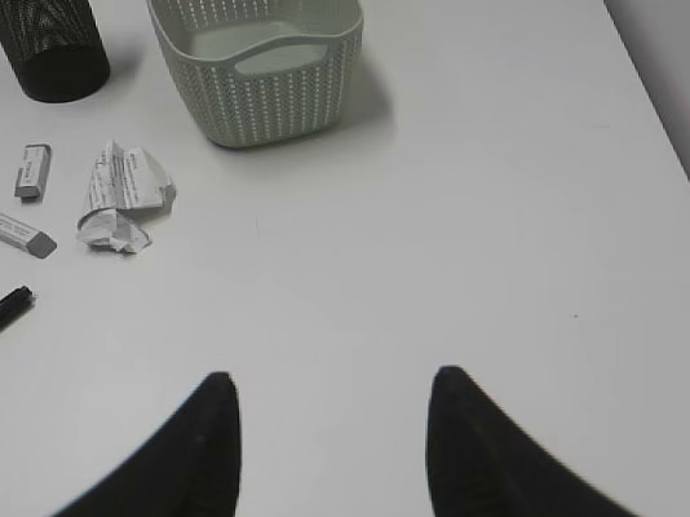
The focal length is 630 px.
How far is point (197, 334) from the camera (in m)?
0.400
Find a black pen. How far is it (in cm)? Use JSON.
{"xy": [14, 303], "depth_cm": 40.7}
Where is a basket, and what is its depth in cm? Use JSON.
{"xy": [259, 67], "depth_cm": 48.1}
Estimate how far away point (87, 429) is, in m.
0.362
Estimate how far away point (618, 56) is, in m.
0.573
